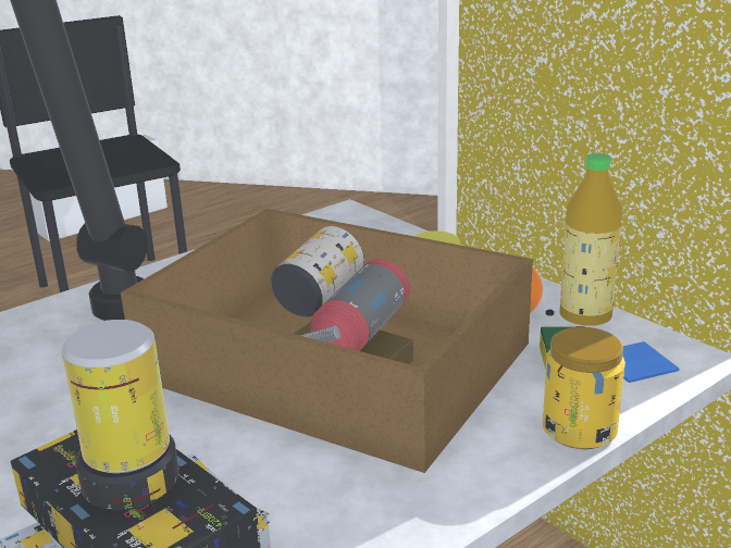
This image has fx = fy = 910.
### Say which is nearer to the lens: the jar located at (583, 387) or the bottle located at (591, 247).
the jar

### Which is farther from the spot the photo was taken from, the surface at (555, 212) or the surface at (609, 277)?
the surface at (555, 212)

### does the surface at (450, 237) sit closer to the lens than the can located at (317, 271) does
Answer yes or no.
no

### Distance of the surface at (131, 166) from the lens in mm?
approx. 2760 millimeters

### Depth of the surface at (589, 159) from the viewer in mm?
approx. 1147 millimeters

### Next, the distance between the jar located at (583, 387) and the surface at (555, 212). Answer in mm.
approx. 788 millimeters

